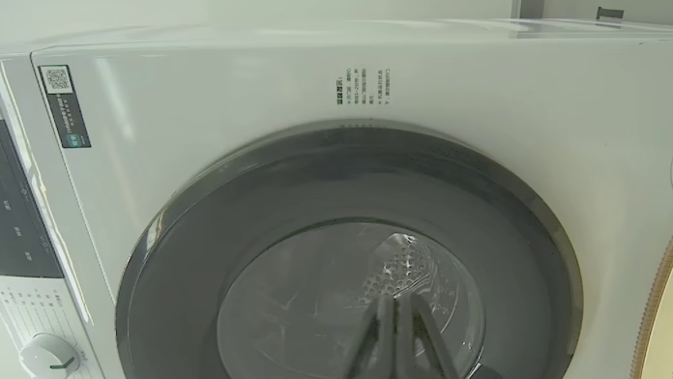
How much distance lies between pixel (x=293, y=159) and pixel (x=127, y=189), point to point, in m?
about 0.158m
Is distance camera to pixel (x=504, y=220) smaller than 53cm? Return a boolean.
true
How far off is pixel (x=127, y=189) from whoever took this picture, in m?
about 0.444m
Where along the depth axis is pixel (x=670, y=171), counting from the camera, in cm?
about 44.3cm
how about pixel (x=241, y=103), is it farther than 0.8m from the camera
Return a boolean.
false
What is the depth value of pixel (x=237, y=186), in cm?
about 40.0cm
